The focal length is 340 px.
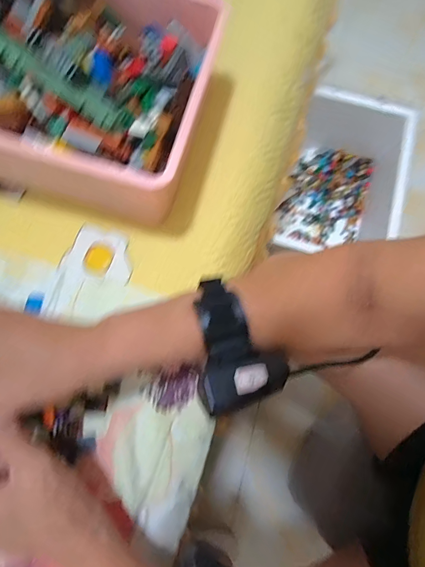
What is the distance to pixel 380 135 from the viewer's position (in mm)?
948

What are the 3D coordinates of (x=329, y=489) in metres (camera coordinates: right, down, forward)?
(0.177, 0.312, 0.519)

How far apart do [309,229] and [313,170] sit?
171 mm

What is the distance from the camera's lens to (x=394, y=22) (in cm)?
105.3

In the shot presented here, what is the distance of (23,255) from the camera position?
0.380 metres

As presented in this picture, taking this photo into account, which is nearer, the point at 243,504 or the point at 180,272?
the point at 180,272

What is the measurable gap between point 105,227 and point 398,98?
108.9 centimetres

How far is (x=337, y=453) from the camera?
57.4 cm

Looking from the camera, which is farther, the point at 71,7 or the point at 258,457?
the point at 258,457

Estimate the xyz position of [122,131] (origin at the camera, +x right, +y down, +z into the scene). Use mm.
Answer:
(-88, -148, 334)

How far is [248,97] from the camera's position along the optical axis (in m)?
0.444

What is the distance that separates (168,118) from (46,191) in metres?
0.173

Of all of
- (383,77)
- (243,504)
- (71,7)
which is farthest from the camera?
(383,77)

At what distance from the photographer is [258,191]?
44.7 centimetres

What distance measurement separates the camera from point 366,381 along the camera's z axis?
1.242ft

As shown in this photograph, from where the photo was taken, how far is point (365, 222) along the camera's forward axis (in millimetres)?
1181

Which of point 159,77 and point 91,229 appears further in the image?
point 91,229

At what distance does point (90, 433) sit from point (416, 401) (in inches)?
13.20

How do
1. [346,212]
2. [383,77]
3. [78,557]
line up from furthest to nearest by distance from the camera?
1. [383,77]
2. [346,212]
3. [78,557]

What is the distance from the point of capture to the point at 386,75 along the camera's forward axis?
102.0 centimetres

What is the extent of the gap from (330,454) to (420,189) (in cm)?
81.0

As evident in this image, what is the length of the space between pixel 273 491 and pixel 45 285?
666 millimetres

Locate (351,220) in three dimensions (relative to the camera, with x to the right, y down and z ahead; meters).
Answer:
(0.359, -0.163, 0.880)
